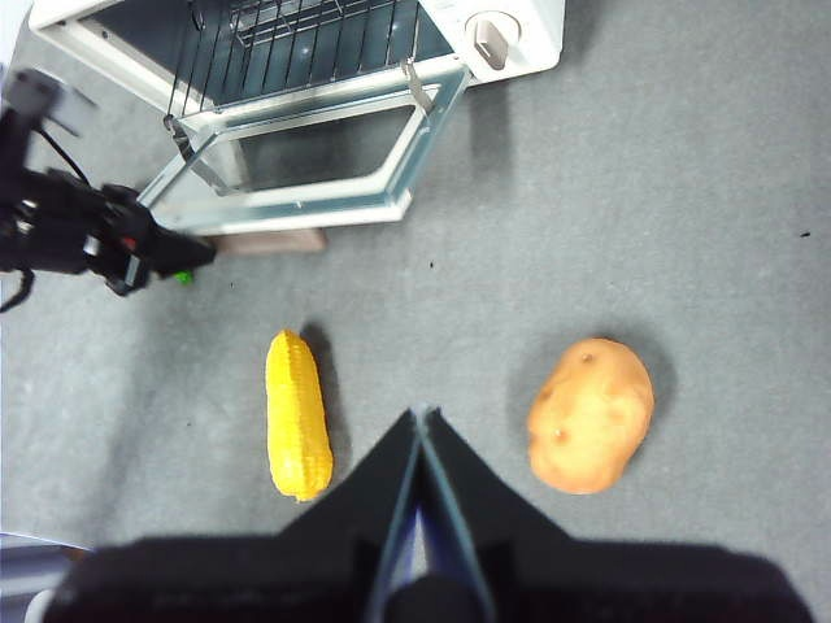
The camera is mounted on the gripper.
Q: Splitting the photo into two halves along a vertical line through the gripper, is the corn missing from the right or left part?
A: Right.
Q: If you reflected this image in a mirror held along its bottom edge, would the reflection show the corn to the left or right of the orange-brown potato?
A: Left.
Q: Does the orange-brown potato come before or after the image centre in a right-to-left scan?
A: Before.
